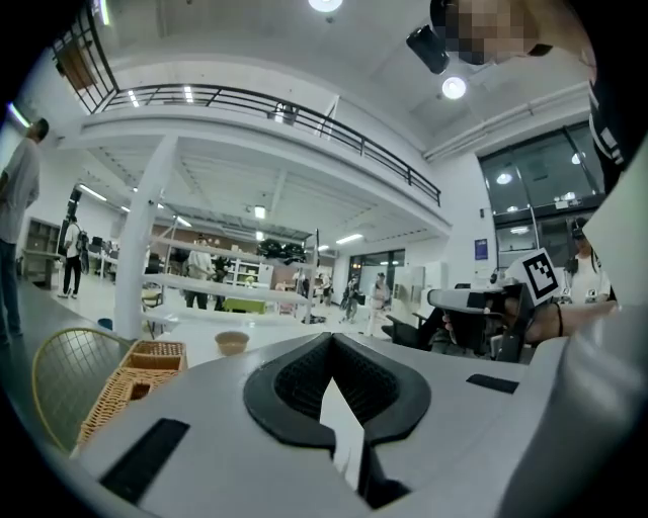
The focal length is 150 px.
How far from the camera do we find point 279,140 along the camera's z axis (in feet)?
5.223

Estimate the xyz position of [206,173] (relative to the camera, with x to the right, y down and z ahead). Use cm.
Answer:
(-230.2, -158.7, 222.6)

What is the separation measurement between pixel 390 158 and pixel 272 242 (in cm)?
298.2

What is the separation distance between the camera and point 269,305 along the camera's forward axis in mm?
4929

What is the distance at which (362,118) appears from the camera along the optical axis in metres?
2.714

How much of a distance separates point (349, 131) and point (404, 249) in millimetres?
3688

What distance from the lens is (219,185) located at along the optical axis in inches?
105.12

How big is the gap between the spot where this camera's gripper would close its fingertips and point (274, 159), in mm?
2103

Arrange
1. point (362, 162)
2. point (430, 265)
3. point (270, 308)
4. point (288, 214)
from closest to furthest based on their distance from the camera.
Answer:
point (362, 162), point (430, 265), point (288, 214), point (270, 308)

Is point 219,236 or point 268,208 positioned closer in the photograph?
point 268,208

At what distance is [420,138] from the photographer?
10.530ft

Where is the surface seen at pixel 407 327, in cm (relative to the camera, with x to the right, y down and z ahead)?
(103.0, 91.0, 175.3)

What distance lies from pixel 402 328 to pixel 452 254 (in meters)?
2.622

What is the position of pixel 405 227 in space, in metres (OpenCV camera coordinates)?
(2.092, -0.815, 3.839)

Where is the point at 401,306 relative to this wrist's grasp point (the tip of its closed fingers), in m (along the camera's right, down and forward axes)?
(1.893, 1.214, 3.534)

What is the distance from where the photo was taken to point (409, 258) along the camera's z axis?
13.667ft

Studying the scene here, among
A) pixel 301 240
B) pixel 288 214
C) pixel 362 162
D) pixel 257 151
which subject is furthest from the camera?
pixel 288 214

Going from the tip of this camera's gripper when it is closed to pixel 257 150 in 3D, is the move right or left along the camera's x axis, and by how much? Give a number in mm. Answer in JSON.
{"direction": "left", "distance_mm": 832}

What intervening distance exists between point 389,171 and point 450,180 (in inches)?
85.65

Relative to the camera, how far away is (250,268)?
5635 mm

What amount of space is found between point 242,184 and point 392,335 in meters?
3.571

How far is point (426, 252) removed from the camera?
3.713 meters

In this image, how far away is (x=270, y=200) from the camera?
3.262m

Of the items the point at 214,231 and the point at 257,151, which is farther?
the point at 214,231

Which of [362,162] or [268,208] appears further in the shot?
[268,208]

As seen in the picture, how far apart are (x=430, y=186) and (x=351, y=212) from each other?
7.507 ft

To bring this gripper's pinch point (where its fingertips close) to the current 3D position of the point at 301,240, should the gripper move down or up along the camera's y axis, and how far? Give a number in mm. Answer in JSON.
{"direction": "up", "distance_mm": 338}
